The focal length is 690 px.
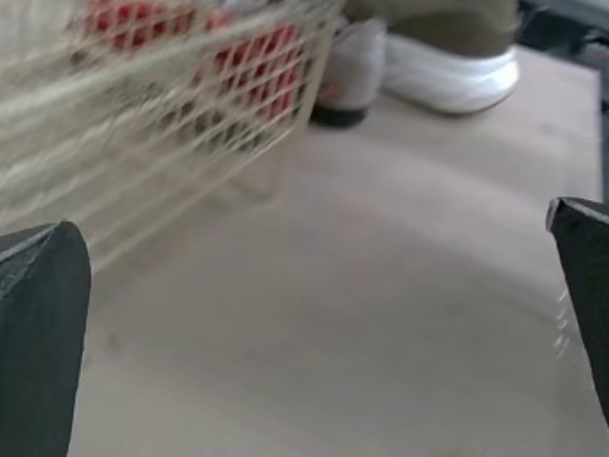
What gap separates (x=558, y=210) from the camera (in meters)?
0.10

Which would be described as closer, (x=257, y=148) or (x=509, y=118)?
(x=257, y=148)

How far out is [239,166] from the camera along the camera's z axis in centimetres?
32.5

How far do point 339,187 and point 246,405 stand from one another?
0.520ft

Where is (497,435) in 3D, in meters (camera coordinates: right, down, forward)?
(0.063, 0.067, 0.235)

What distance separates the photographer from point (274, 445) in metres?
0.21

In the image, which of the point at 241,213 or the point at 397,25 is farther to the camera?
the point at 397,25

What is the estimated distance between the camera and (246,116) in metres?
0.34

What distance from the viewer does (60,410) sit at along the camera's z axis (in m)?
0.08

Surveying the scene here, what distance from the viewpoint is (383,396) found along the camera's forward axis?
23.6cm

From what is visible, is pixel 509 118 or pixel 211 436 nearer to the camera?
pixel 211 436

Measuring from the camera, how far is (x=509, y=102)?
0.54 meters

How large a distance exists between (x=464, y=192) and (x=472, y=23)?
0.503 ft

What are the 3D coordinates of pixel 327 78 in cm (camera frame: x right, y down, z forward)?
(1.4, -8.9, 41.0)

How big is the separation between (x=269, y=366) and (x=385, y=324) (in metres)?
0.06

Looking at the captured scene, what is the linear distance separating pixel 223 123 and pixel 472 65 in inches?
8.93

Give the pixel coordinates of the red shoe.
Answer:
(262, 71)

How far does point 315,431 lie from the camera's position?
0.705ft
